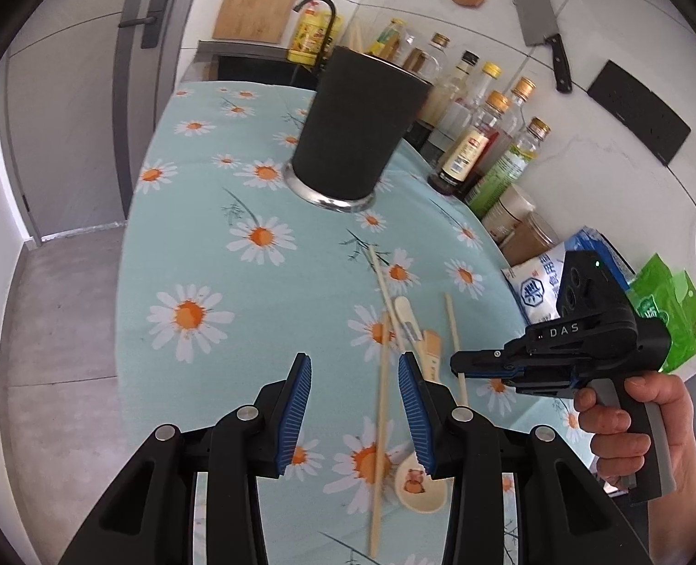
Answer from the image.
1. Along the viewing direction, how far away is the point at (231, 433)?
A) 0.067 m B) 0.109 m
A)
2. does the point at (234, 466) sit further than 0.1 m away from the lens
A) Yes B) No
B)
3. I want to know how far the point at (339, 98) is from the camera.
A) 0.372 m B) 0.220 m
B)
